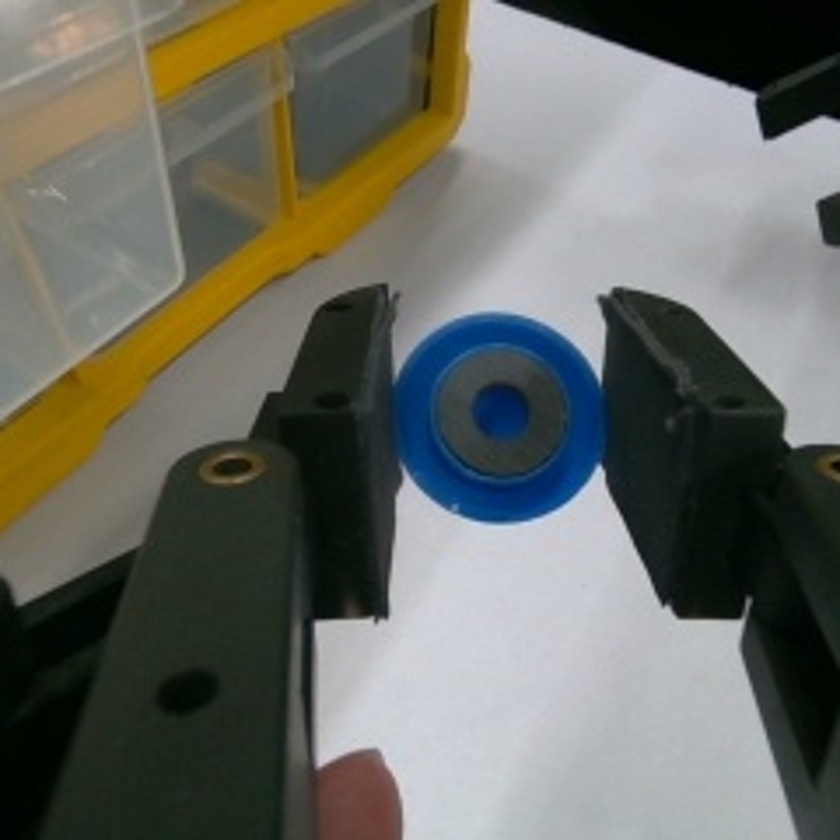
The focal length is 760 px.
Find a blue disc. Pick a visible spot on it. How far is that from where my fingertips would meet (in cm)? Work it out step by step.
Where the fingertips would meet: at (488, 387), depth ≈ 10.8 cm
Blue disc: at (498, 484), depth ≈ 10.0 cm
Forward = object depth − fingertip depth = 10.0 − 10.8 = -0.8 cm
Right of the fingertips ≈ 0.1 cm
Down from the fingertips ≈ 1.3 cm
Straight-line distance = √(forward² + right² + down²) = √((-0.8)² + 0.1² + 1.3²) = 1.5 cm
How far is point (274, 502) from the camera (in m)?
0.074
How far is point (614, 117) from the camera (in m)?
0.475
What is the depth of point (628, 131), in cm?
46.5
